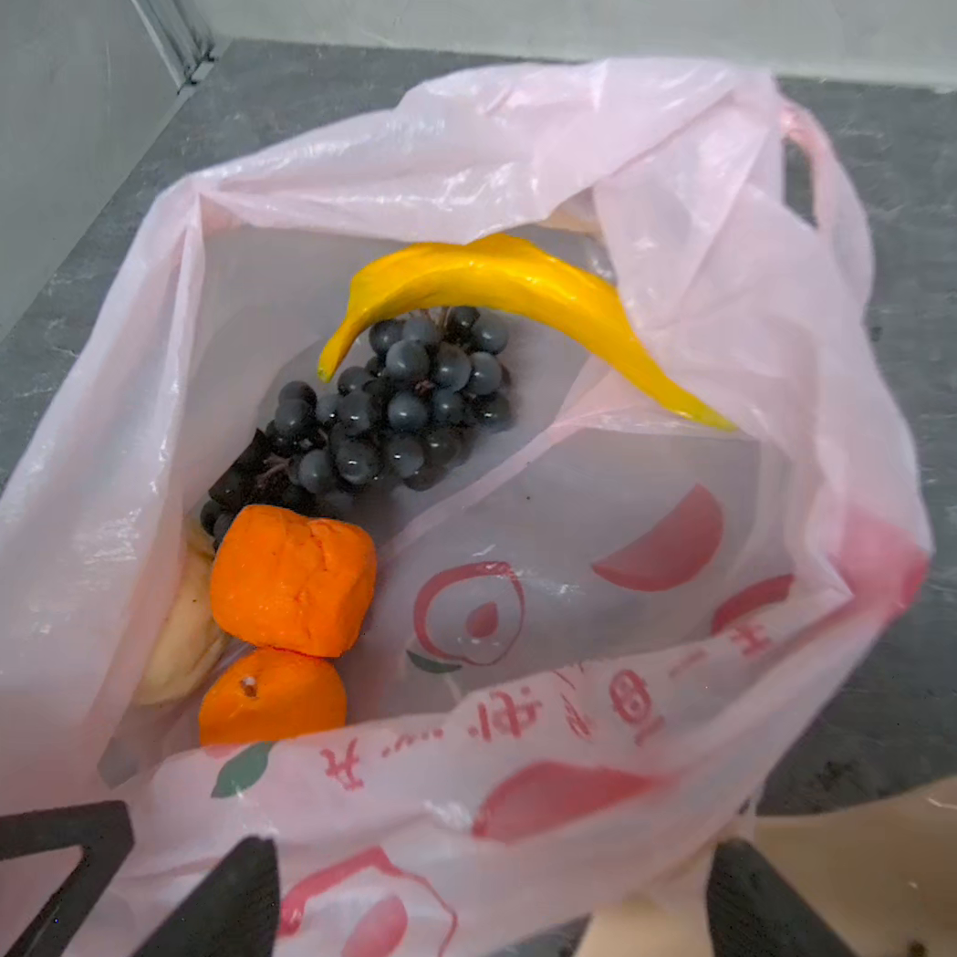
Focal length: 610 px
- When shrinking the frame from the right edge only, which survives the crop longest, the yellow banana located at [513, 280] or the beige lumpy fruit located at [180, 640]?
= the beige lumpy fruit
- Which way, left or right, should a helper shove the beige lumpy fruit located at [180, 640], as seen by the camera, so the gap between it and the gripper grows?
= left
